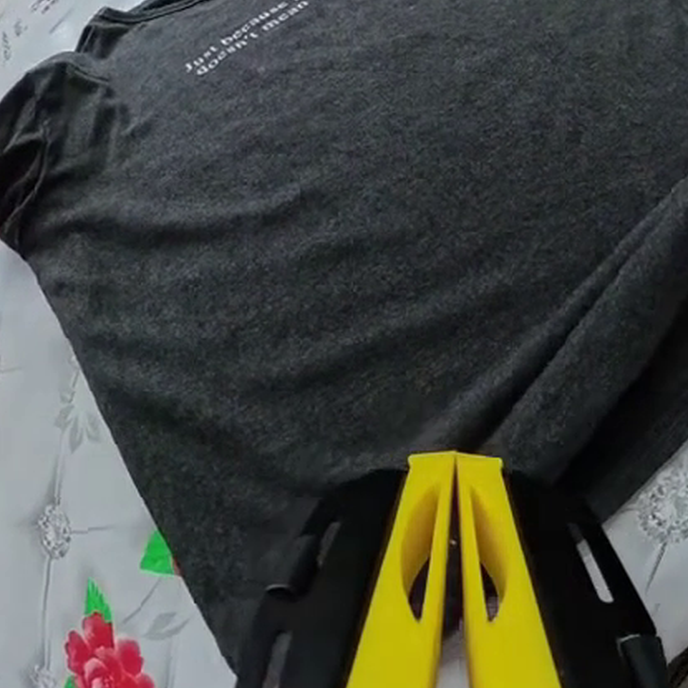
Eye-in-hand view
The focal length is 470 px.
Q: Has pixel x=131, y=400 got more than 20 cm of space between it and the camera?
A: yes
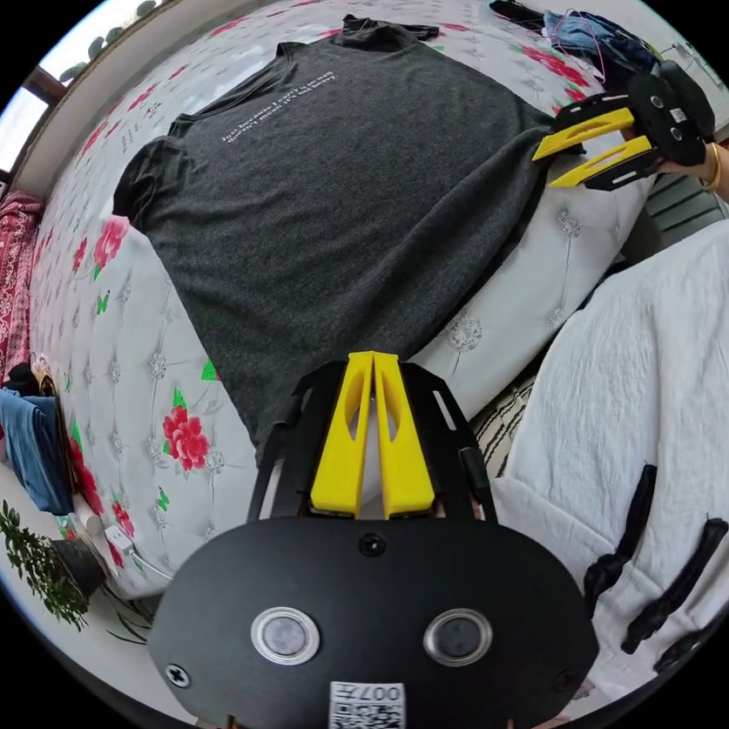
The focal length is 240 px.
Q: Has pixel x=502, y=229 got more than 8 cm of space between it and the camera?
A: yes
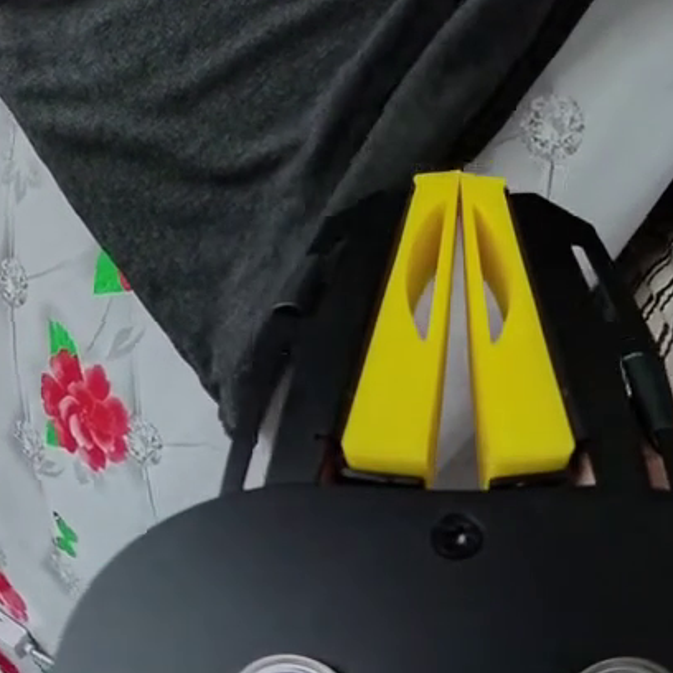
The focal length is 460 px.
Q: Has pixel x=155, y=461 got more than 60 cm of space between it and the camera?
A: no
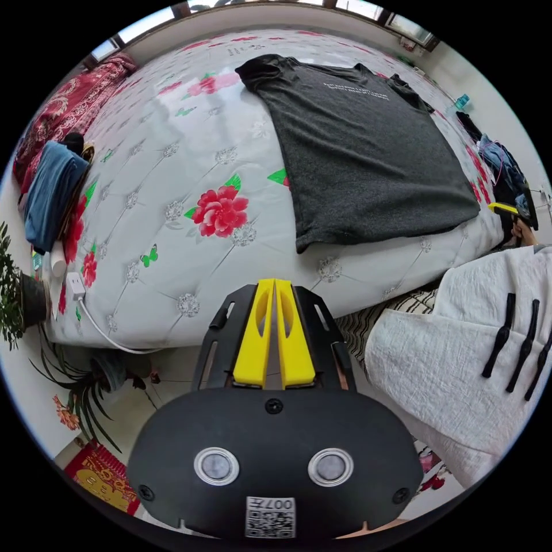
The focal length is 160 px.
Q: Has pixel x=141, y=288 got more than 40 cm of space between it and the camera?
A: no
